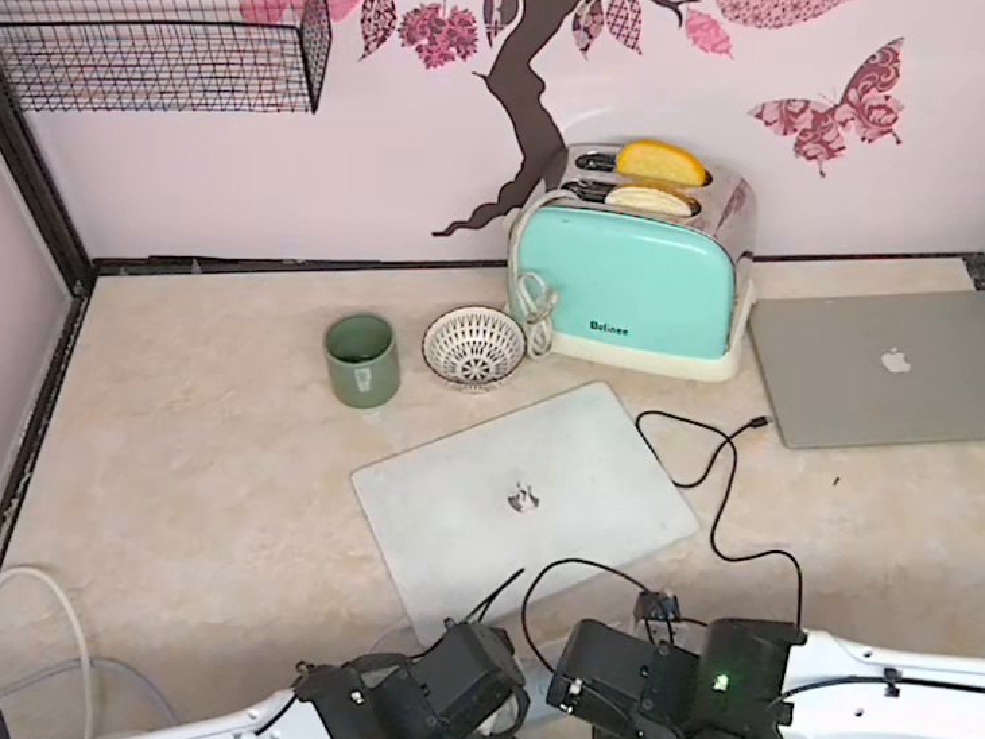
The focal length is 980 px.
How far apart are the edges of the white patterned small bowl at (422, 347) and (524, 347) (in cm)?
11.6
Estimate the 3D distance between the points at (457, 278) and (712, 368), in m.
0.342
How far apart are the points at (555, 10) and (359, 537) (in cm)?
58.2
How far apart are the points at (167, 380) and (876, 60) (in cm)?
87.3
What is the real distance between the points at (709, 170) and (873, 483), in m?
0.378
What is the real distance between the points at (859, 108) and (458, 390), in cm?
56.0
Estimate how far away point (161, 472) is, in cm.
105.0
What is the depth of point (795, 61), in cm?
106.4
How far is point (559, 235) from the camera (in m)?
1.025
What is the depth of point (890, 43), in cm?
105.8
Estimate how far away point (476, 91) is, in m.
1.094
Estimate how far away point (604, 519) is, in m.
1.000
